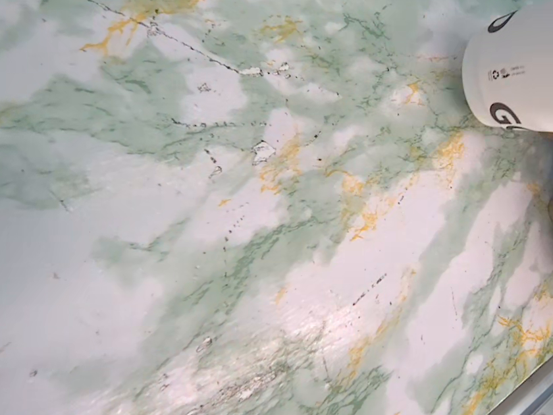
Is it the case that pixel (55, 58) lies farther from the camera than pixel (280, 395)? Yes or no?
no
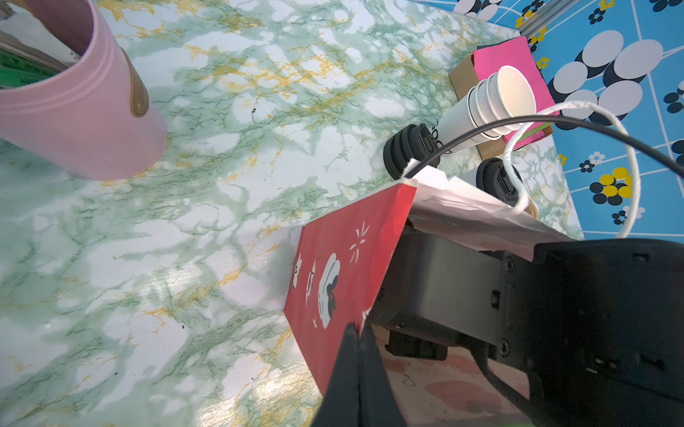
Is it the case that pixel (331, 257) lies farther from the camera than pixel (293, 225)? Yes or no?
no
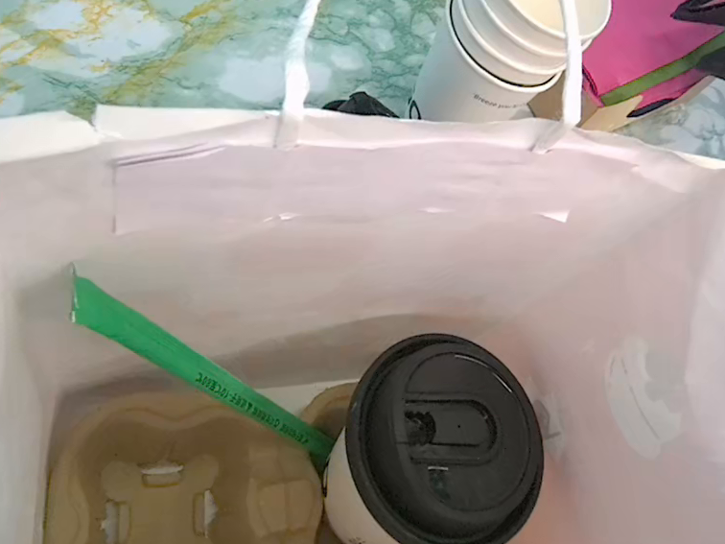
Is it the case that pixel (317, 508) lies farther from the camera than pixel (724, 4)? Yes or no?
no
